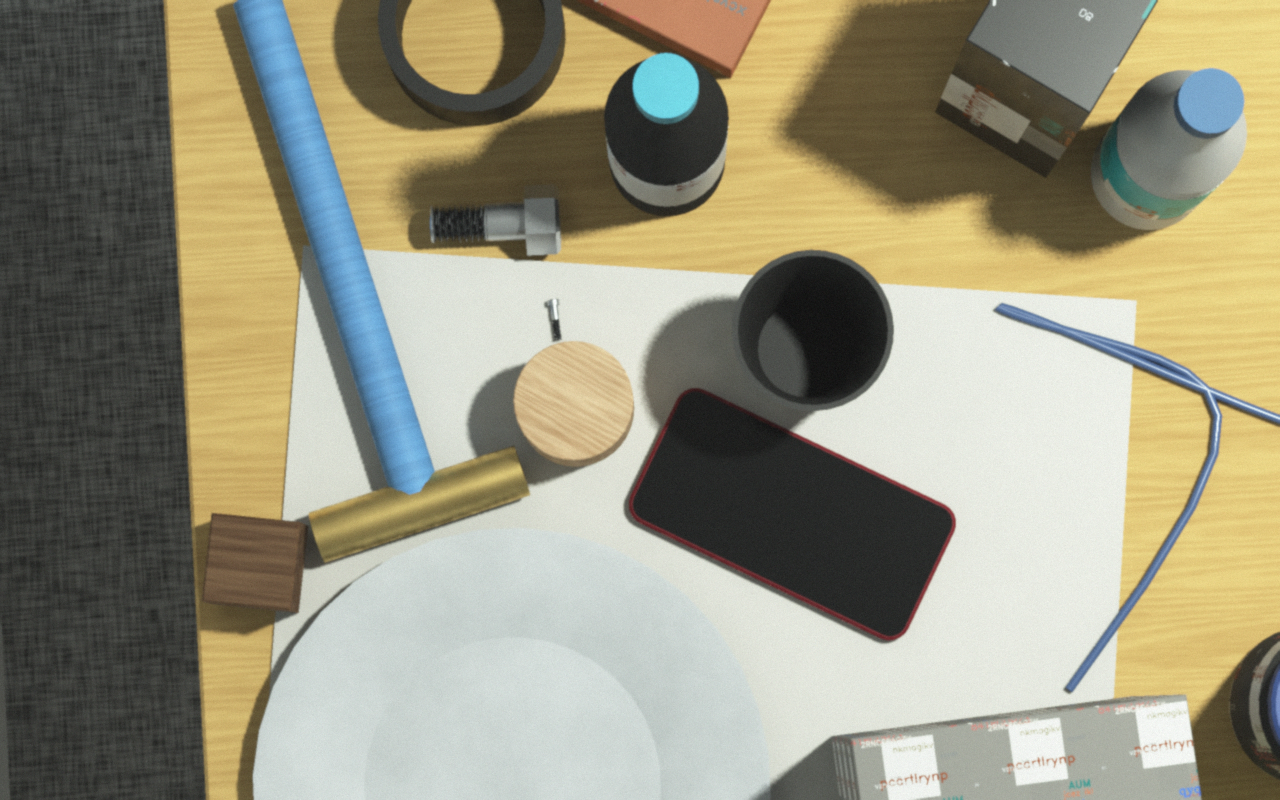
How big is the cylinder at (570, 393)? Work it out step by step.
Real size ~ 6.3 cm
Edges: (549, 346), (600, 460)
Size in the image = sqrt((600 - 549)**2 + (460 - 346)**2) = 125 px
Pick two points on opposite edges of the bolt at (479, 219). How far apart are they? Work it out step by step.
Real size ~ 6.7 cm
Edges: (430, 219), (560, 219)
Size in the image = 560 - 430 = 130 px
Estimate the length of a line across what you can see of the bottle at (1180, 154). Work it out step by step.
Real size ~ 5.8 cm
Edges: (1128, 102), (1214, 188)
Size in the image = sqrt((1214 - 1128)**2 + (188 - 102)**2) = 122 px
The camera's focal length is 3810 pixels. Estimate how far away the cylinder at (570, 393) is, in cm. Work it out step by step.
Distance = focal length * real size / size in the image = 3810 * 6.3 / 125 = 192.0 cm
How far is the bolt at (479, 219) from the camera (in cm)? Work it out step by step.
Distance = focal length * real size / size in the image = 3810 * 6.7 / 130 = 196.4 cm
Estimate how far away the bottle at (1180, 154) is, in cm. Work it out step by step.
Distance = focal length * real size / size in the image = 3810 * 5.8 / 122 = 181.1 cm
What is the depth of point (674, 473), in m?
1.945
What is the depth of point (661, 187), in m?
1.857
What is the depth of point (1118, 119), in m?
1.857
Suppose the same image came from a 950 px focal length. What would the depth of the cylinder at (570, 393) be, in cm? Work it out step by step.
Distance = focal length * real size / size in the image = 950 * 6.3 / 125 = 47.9 cm
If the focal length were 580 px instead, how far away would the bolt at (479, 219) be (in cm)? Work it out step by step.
Distance = focal length * real size / size in the image = 580 * 6.7 / 130 = 29.9 cm
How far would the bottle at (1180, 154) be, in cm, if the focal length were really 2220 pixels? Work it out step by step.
Distance = focal length * real size / size in the image = 2220 * 5.8 / 122 = 105.5 cm
